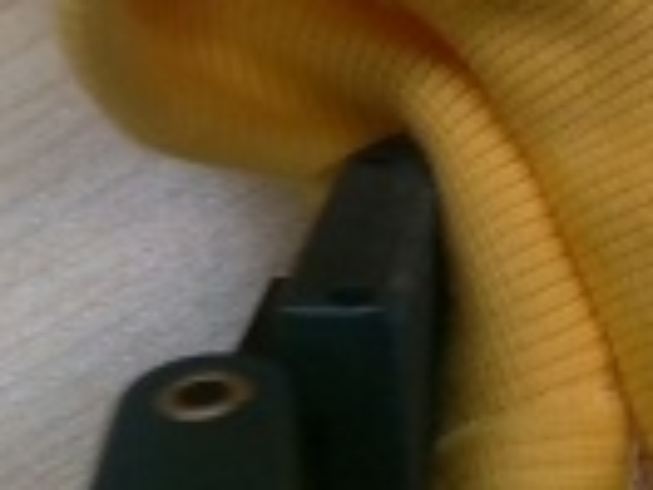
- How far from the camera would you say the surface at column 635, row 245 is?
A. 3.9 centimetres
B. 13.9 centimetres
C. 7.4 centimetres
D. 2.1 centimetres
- C
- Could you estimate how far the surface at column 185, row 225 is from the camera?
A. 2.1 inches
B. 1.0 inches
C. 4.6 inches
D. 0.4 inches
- C
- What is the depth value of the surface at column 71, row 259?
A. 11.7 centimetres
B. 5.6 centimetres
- A
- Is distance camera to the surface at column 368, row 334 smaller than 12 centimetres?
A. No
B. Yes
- B
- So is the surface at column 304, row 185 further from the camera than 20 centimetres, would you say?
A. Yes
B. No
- B
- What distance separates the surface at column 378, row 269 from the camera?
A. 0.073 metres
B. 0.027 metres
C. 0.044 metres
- A
